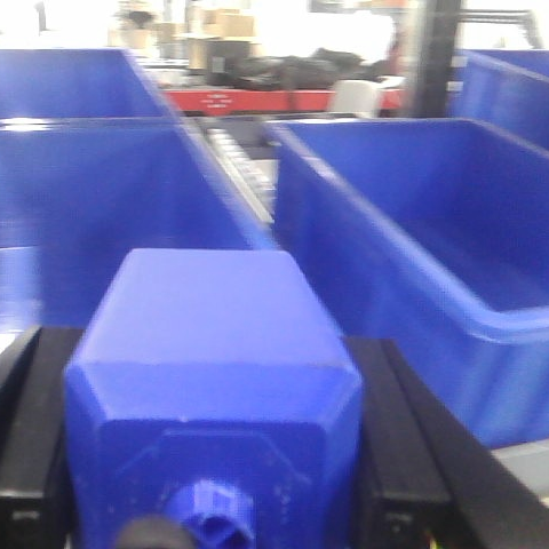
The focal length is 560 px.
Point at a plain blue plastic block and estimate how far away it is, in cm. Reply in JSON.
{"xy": [213, 383], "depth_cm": 7.8}
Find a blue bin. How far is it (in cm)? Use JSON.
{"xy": [427, 228], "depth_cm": 86.9}
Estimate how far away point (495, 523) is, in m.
0.065
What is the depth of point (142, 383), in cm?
7.8
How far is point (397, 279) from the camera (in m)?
0.497
